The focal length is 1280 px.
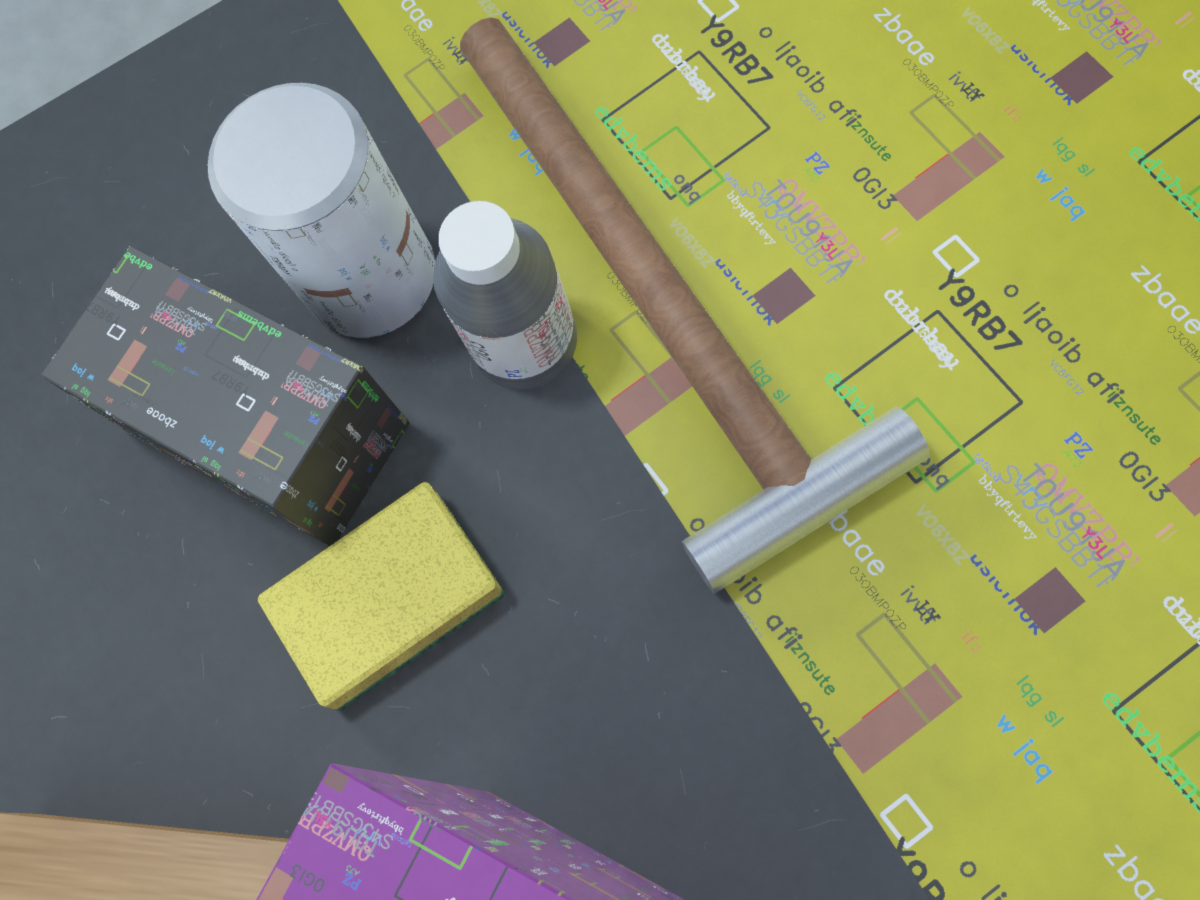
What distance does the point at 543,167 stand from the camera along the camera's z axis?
2.013ft

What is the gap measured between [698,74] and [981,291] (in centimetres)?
17.7

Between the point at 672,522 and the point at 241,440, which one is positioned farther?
the point at 672,522

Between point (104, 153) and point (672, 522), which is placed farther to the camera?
point (104, 153)

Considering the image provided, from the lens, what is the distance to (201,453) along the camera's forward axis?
1.717 ft

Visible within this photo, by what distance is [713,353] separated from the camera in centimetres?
56.5

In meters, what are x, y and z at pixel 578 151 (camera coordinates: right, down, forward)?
(-0.010, -0.140, 0.604)

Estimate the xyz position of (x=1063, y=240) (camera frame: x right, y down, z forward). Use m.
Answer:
(0.213, -0.096, 0.590)

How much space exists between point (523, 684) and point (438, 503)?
8.7 cm

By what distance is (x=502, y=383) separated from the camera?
595 mm

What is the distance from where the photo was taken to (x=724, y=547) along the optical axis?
0.539m

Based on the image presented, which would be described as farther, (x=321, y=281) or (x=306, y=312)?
(x=306, y=312)

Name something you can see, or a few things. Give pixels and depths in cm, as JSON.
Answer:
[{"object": "hammer", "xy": [696, 342], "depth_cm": 56.8}, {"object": "bottle", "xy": [504, 296], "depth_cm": 51.7}]

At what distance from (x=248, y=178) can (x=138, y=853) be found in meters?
0.272

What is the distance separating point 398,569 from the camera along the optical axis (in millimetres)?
555

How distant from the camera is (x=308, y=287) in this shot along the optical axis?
0.558 meters

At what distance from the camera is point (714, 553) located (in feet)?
1.767

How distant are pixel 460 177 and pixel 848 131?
0.626ft
